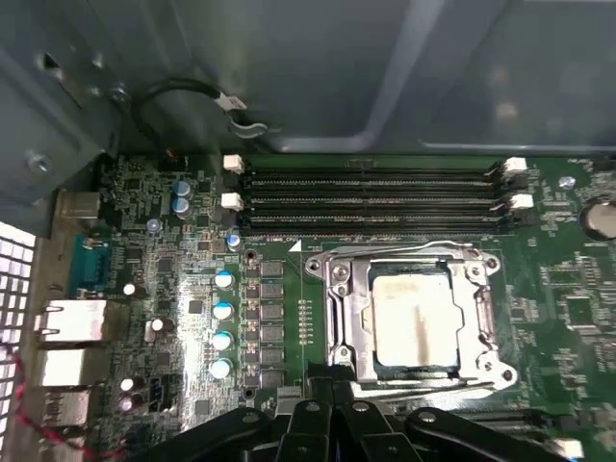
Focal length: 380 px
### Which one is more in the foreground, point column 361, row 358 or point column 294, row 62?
Point column 294, row 62 is closer to the camera.

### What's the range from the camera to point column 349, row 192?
Point column 349, row 192 sits about 20.8 centimetres away.

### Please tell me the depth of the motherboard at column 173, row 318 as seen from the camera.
Looks like 18.8 centimetres.

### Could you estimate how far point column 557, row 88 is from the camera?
Close to 16.6 centimetres.

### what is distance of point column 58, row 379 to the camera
It's about 15.2 centimetres away.

